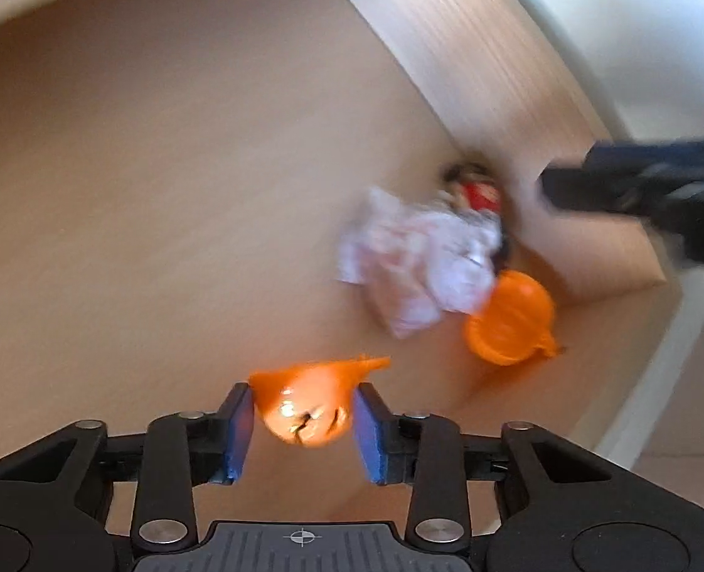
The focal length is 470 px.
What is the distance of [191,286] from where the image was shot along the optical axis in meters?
0.201

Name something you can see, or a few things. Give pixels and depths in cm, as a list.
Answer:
- open drawer [48, 180]: 17.9 cm
- crumpled wrapper [418, 262]: 21.9 cm

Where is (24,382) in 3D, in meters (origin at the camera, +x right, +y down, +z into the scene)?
(-0.139, 0.042, 0.162)

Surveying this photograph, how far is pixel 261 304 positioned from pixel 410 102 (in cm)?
15.6

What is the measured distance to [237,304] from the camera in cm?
20.9

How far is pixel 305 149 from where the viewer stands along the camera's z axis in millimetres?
238

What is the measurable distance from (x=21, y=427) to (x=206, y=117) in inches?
6.82

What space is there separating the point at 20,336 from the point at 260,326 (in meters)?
0.110

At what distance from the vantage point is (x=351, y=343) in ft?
0.749

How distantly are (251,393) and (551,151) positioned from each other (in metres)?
0.210

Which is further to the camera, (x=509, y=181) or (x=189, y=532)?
(x=509, y=181)

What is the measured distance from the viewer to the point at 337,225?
23.6 cm

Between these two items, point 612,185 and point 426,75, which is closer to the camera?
point 612,185

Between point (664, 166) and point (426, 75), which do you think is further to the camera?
point (426, 75)

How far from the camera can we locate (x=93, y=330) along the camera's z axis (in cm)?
18.0

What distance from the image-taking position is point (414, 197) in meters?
0.257

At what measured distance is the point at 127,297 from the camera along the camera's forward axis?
188mm

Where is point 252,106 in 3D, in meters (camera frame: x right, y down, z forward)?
(-0.051, -0.095, 0.230)
